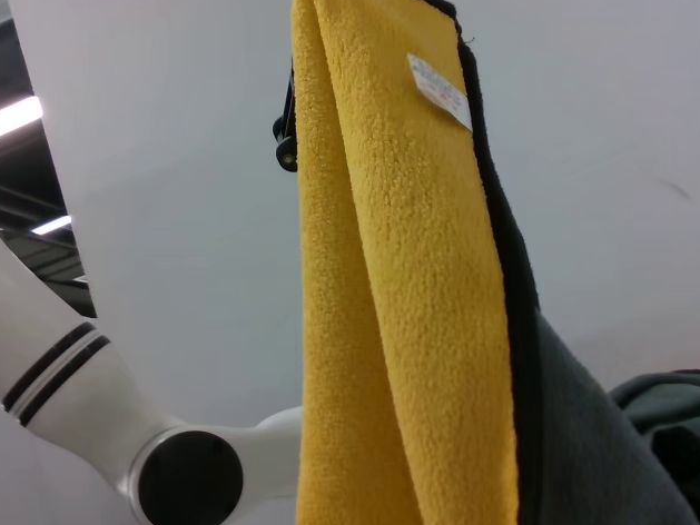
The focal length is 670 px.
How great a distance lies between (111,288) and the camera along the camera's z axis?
726 mm

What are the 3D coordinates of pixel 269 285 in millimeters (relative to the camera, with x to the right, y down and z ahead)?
(-84, 24, 706)

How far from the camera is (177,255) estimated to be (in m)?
0.722

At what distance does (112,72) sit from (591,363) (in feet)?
1.933

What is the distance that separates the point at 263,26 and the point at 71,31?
0.218m

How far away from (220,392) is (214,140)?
0.268 meters

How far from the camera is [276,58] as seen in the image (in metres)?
0.736

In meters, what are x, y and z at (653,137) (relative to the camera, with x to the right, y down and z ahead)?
(0.299, -0.123, 0.666)

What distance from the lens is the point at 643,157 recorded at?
26.18 inches

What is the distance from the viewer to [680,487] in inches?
16.89

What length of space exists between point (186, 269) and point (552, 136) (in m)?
0.404

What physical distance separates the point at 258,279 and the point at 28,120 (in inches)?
85.86

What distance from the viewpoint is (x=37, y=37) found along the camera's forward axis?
0.770 meters

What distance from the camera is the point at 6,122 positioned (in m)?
2.520

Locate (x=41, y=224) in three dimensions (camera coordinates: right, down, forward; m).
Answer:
(-1.603, -0.200, 3.552)

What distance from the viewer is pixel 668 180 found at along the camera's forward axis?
0.658 m

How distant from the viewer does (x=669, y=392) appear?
53.6cm

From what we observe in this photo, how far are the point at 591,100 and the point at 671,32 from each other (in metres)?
0.103
